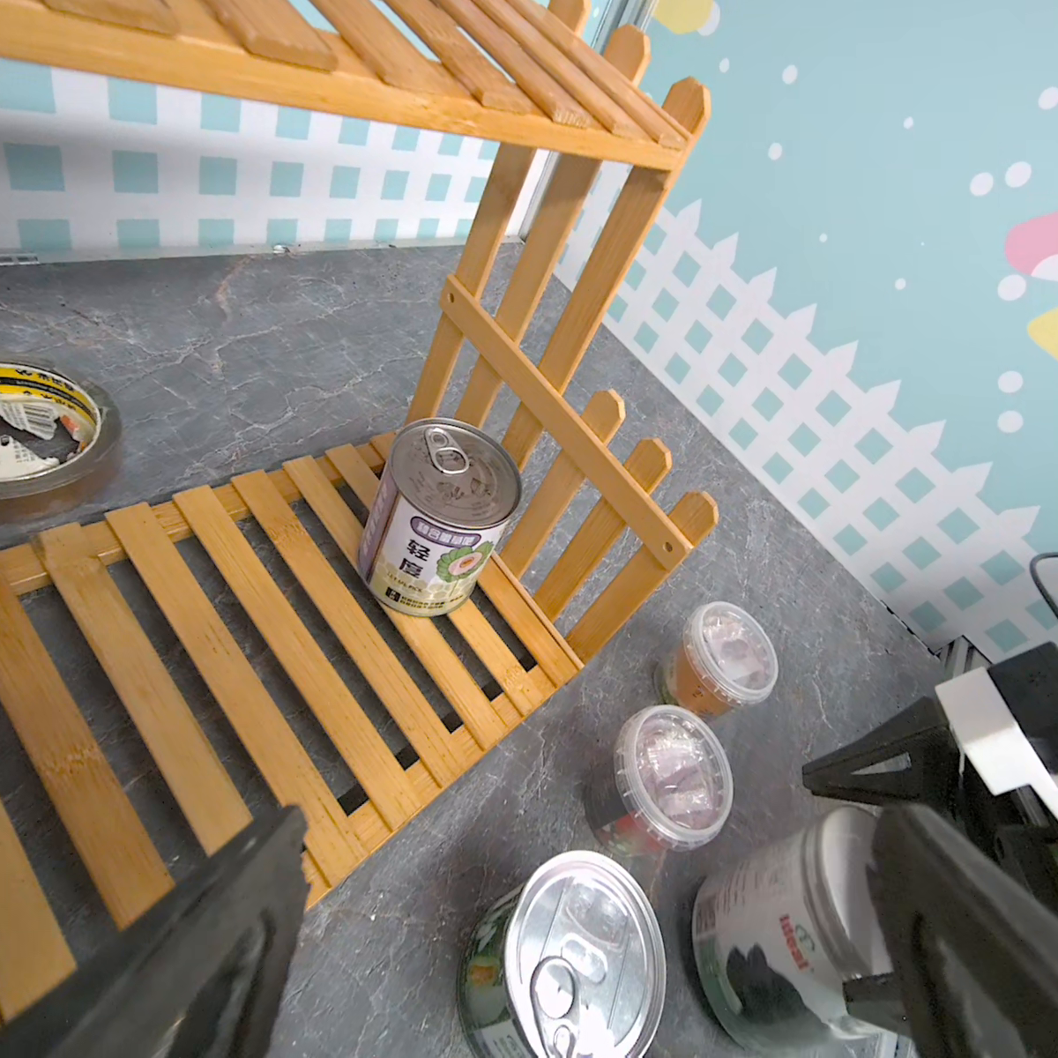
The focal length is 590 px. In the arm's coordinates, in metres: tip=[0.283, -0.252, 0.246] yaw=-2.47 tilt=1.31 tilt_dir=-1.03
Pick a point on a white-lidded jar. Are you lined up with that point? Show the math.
White-lidded jar: at (718, 674)
Going straight down, the gripper lands at: (339, 1045)
Offset right in the image ≈ 0.177 m
Offset up in the image ≈ 0.174 m
Image right, in the arm's axes = (cos(yaw), sin(yaw)) = (cos(-2.47), sin(-2.47)) = (-0.783, -0.622)
Image up, in the arm's axes = (-sin(yaw), cos(yaw)) = (0.622, -0.783)
Move = offset right × image right + offset up × image up = 0.177 × (-0.783, -0.622) + 0.174 × (0.622, -0.783) = (-0.030, -0.246) m
New position = tip + move = (0.283, -0.252) + (-0.030, -0.246) = (0.253, -0.498) m
Length of the move = √((-0.030)² + (-0.246)²) = 0.248 m
Lined up (within 0.02 m)? 0.248 ≥ 0.02, so no
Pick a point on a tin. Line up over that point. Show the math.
Tin: at (447, 497)
Going straight down, the gripper lands at: (339, 1045)
Offset right in the image ≈ -0.019 m, ignoring height (the point only appears right of the landing spot because of the viewpoint)
Offset up in the image ≈ 0.196 m
Image right, in the arm's axes = (cos(yaw), sin(yaw)) = (cos(-2.47), sin(-2.47)) = (-0.783, -0.622)
Image up, in the arm's axes = (-sin(yaw), cos(yaw)) = (0.622, -0.783)
Move = offset right × image right + offset up × image up = -0.019 × (-0.783, -0.622) + 0.196 × (0.622, -0.783) = (0.137, -0.142) m
New position = tip + move = (0.283, -0.252) + (0.137, -0.142) = (0.420, -0.394) m
Length of the move = √(0.137² + (-0.142)²) = 0.197 m
Lined up before moving (within 0.02 m)? 0.197 ≥ 0.02, so no
